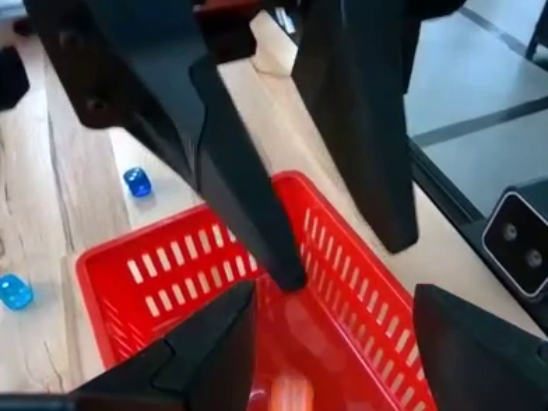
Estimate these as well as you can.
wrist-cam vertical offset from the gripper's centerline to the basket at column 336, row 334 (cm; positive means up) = -7.2
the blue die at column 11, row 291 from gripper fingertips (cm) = 21.1
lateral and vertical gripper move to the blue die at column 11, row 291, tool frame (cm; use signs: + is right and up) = (-16.4, -5.8)
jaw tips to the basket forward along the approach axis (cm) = 10.1
